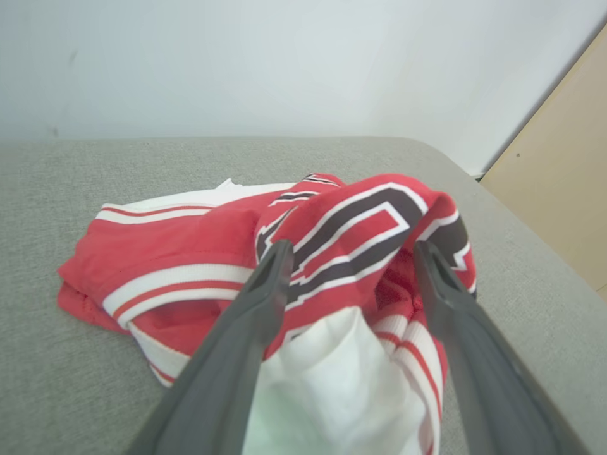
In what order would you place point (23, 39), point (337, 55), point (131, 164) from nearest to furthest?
point (131, 164)
point (23, 39)
point (337, 55)

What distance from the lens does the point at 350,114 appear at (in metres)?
0.629

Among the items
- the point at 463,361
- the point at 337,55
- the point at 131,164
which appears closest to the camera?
the point at 463,361

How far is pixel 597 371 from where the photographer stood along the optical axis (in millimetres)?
274

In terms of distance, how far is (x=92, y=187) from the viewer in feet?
0.758

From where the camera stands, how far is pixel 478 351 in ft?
0.209

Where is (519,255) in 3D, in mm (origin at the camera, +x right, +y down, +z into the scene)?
(297, 38, 384)

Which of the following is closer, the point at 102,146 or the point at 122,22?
the point at 102,146

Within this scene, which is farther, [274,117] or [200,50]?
[274,117]

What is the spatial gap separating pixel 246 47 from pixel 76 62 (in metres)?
0.205

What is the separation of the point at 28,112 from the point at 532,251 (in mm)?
675

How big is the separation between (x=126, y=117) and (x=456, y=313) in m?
0.492

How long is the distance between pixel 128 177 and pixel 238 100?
11.92 inches

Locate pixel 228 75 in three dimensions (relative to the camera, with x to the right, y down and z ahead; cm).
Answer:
(-10.7, -22.2, 46.9)

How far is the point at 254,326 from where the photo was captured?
79 millimetres

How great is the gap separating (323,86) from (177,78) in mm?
241

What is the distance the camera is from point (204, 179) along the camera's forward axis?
0.272m

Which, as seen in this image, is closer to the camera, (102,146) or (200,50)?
(102,146)

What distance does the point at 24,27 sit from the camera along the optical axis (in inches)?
13.18

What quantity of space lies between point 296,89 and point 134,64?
0.781 ft

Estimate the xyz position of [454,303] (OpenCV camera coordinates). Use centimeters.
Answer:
(3.9, 2.0, 7.5)

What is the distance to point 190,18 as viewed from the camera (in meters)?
0.398

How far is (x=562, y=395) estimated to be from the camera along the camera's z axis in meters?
0.236
